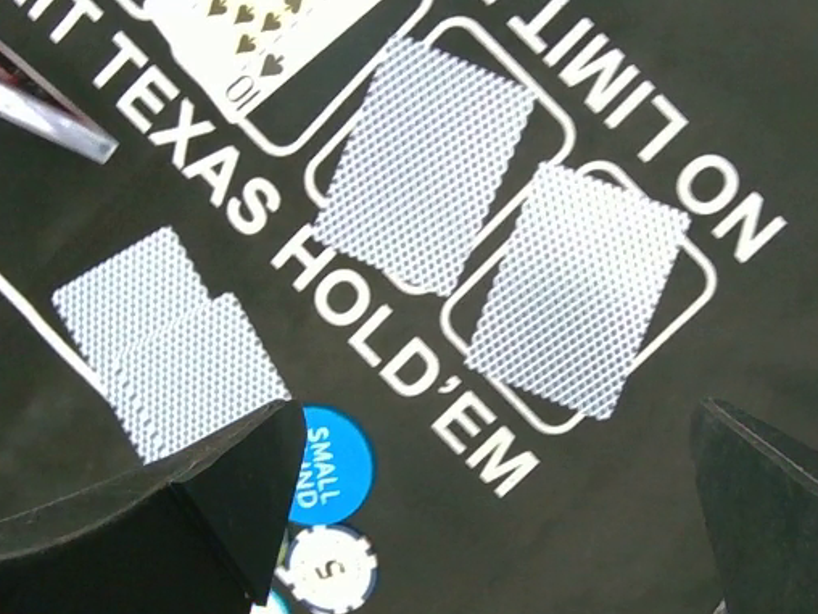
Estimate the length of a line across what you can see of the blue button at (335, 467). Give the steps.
Real size ≈ 4.7 cm
Edges: (327, 524), (343, 414)
Size in pixels = √((343 - 327)² + (524 - 414)²) = 111 px
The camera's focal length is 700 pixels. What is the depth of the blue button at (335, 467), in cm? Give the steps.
Distance = focal length × real size / size in pixels = 700 × 4.7 / 111 = 29.6 cm
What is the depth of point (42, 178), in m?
0.293
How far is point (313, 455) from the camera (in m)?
0.287
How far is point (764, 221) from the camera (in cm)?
26.8
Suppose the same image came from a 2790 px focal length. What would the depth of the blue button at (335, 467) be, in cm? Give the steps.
Distance = focal length × real size / size in pixels = 2790 × 4.7 / 111 = 118.1 cm
